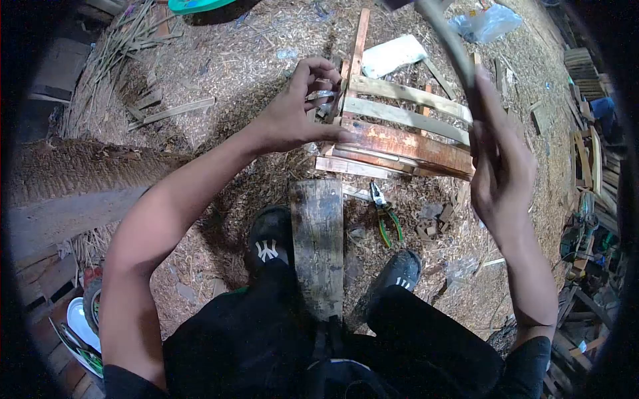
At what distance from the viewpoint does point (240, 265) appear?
536 mm

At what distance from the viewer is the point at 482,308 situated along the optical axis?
57.3 cm

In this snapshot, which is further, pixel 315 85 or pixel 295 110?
pixel 315 85

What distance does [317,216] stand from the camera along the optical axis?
443 mm

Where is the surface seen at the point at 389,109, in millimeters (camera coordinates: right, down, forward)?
(86, -123, 231)

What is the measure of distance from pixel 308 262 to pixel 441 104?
1.357 feet

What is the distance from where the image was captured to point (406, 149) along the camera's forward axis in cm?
23.8

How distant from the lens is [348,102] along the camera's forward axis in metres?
0.23

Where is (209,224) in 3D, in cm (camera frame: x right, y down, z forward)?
(-30.6, 4.9, 49.1)

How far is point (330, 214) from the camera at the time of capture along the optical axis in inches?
17.48

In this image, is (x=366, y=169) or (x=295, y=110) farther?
(x=366, y=169)

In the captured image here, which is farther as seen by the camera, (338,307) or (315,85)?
(338,307)

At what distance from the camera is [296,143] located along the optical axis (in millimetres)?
233

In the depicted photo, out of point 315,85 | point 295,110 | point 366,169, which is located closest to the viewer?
point 295,110

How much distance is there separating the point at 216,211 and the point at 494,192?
0.55m

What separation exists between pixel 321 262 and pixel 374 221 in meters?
0.17

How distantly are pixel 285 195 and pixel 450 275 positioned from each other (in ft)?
1.78

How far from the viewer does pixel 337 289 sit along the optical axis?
479 mm

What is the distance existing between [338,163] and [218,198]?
0.30 m

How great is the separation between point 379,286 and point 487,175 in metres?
0.47

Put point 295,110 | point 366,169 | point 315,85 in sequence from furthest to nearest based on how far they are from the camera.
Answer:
point 366,169 > point 315,85 > point 295,110

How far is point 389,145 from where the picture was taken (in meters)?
0.24

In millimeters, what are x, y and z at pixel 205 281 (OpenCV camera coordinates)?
(-372, 240, 538)
